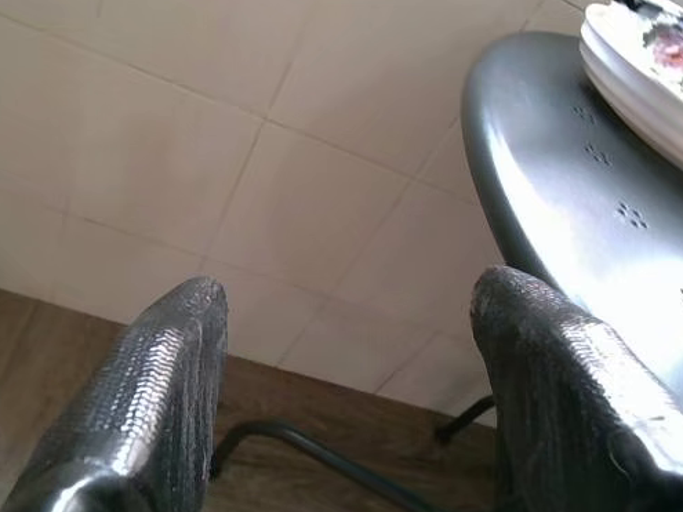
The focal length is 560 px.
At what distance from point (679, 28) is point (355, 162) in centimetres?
36.7

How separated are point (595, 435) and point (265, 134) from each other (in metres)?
0.601

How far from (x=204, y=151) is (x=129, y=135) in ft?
0.289

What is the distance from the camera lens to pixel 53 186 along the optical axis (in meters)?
0.686

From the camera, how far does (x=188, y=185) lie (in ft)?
2.238

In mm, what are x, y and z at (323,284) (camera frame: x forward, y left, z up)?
(820, 28, -43)

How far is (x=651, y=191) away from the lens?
0.334m

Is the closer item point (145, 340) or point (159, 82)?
point (145, 340)

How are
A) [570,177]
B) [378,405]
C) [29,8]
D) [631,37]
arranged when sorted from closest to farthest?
[570,177]
[631,37]
[29,8]
[378,405]

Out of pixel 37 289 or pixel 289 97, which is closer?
pixel 289 97

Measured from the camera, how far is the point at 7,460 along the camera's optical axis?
0.674 meters

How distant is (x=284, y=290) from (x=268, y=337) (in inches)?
4.51

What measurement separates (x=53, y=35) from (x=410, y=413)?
0.832 metres

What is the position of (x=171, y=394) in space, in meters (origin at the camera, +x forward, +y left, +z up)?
(0.065, 0.020, -0.016)

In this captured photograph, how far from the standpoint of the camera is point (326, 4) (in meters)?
0.529

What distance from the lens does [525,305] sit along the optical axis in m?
0.086

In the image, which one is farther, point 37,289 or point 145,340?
point 37,289

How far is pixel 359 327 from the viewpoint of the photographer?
0.888m

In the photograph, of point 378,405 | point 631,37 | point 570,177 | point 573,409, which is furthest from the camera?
point 378,405

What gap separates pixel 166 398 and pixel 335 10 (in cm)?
53.3

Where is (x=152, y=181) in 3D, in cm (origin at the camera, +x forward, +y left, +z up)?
(67.8, 23.5, 9.2)

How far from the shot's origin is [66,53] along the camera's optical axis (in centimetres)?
55.7

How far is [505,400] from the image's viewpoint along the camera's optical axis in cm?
8.8
